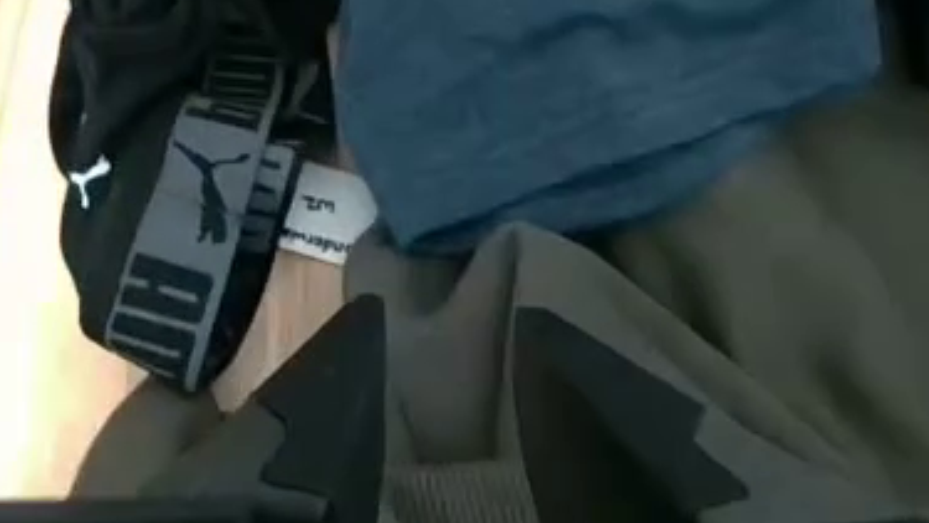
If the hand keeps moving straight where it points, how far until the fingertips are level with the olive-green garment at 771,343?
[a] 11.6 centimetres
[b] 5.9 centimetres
a
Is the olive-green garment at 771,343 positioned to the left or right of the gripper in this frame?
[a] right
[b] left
a
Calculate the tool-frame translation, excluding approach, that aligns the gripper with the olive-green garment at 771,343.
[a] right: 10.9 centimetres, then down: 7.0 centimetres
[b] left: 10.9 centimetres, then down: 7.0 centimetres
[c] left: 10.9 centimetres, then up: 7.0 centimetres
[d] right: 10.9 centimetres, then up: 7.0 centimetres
a
